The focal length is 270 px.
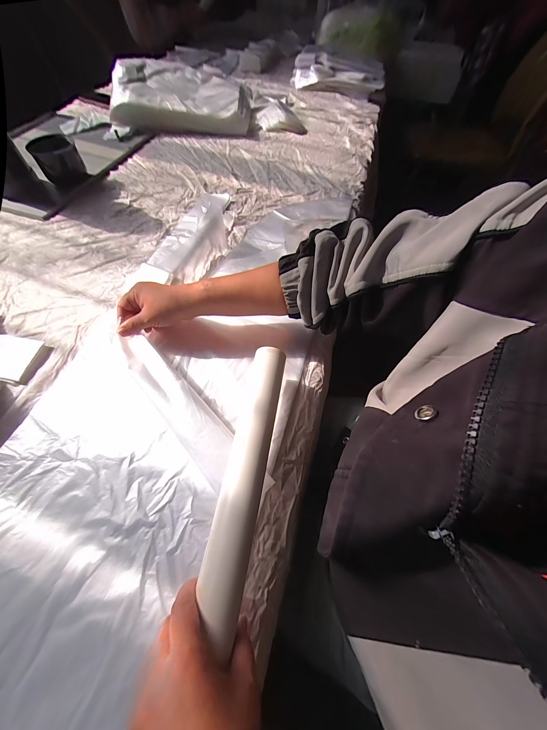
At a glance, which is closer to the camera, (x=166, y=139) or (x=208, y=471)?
(x=208, y=471)

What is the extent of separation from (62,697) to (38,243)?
641 mm

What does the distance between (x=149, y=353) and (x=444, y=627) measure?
14.55 inches

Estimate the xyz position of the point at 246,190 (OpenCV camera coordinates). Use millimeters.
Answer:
(-63, -404, 616)

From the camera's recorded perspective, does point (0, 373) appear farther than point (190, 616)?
Yes

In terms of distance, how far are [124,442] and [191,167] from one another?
2.226ft

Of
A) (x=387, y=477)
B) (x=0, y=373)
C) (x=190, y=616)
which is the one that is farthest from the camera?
(x=0, y=373)

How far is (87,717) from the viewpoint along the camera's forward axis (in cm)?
20.9

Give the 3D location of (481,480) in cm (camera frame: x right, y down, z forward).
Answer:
(8.4, 4.7, 10.8)

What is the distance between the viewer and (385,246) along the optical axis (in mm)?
247

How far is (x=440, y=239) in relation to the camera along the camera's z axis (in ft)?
0.694

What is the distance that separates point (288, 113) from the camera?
2.606 ft

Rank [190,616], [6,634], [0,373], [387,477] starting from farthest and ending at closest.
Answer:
[0,373] > [6,634] > [190,616] > [387,477]

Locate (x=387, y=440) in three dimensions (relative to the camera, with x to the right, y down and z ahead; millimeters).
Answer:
(61, 40, 142)

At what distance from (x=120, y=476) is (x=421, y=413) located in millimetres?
313

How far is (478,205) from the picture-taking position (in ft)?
0.679

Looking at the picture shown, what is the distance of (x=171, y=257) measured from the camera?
1.602 feet

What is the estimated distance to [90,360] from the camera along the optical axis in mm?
370

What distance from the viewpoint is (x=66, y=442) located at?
31.7cm

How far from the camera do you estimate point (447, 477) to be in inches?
4.52

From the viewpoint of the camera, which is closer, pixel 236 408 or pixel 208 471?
pixel 208 471

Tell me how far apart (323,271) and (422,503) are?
236 mm

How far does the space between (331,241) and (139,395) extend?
296 mm
